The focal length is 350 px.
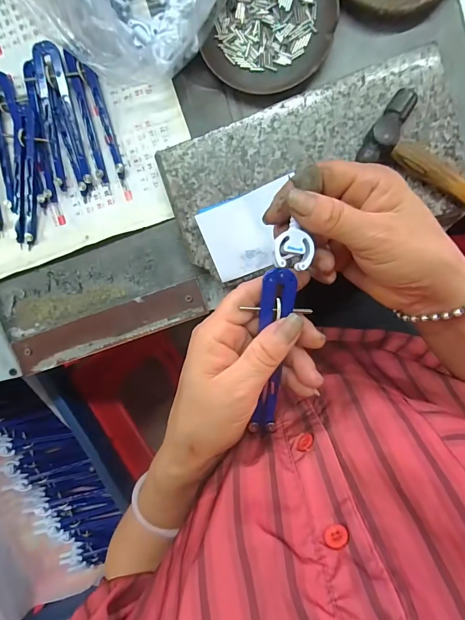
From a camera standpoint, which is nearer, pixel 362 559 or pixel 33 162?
pixel 362 559

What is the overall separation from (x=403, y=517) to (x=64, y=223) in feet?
1.16

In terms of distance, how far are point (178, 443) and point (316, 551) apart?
0.10m

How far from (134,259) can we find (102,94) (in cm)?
15.0

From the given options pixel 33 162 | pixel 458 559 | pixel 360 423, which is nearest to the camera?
pixel 458 559

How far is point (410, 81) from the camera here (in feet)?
0.92

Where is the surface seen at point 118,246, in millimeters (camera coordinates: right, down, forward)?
(-112, -62, 340)

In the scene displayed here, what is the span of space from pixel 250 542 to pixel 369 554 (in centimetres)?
5.8

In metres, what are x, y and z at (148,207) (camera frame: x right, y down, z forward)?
(-0.080, -0.098, 0.331)

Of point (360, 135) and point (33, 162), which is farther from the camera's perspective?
point (33, 162)

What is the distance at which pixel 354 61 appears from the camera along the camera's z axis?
0.30 metres

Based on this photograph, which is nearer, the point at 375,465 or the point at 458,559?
the point at 458,559

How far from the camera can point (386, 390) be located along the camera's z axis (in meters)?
0.24

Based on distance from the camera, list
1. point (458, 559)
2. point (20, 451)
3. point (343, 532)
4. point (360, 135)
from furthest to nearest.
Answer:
point (20, 451), point (360, 135), point (343, 532), point (458, 559)

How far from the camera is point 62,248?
33.7 cm

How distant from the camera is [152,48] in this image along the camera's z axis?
0.953ft

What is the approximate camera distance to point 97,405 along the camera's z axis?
56.2 cm

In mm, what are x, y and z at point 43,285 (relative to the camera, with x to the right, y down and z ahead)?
(-191, -24, 349)

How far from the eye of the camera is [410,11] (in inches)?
11.08

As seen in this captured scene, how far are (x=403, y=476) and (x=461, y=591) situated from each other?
0.05 m

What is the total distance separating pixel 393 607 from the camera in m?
0.14

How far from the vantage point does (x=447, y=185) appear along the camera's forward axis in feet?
0.92

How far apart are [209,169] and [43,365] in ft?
0.84
